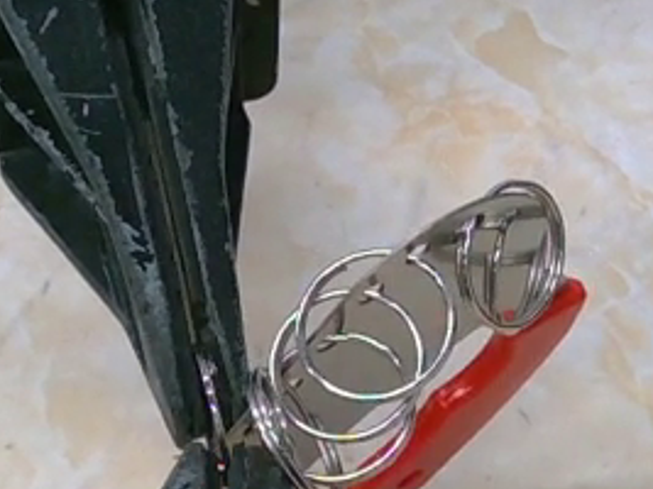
### In this image, is the spot at pixel (578, 111) over 61 centimetres away from the camera?
No

### Is the spot at pixel (607, 353) farther from the camera than the spot at pixel (74, 59)?
Yes

### What depth would a depth sensor at the camera report for the spot at pixel (414, 355)? Roughly is fine. Write numbers in words.
Sixteen centimetres

### please estimate depth for the spot at pixel (231, 389)
Roughly is fine. Write numbers in words.
Fifteen centimetres

### What's the depth to the spot at pixel (607, 473)? Roughly is fine. Write numbers in words.
Twenty-six centimetres

### What distance is the spot at pixel (233, 301) from the camera at? Roughly is fine. Write numbers in words.
Fifteen centimetres

